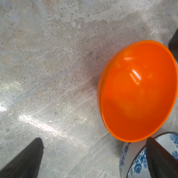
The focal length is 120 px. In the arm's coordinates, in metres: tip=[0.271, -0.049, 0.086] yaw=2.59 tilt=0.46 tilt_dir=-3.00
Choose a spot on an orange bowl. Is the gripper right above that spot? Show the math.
Orange bowl: at (137, 93)
Where the gripper would land: (73, 106)
Gap right in the image ≈ 0.092 m
Gap up in the image ≈ 0.015 m
Image right, in the arm's axes = (cos(yaw), sin(yaw)) = (cos(2.59), sin(2.59)) = (-0.852, 0.524)
Image up, in the arm's axes = (-sin(yaw), cos(yaw)) = (-0.524, -0.852)
Move = gap right · image right + gap up · image up = 0.092 · (-0.852, 0.524) + 0.015 · (-0.524, -0.852) = (-0.086, 0.035) m
Target = tip + move = (0.271, -0.049) + (-0.086, 0.035) = (0.185, -0.014) m
Distance to move = √((-0.086)² + 0.035²) = 0.093 m
Lined up (within 0.02 m)? 0.093 ≥ 0.02, so no
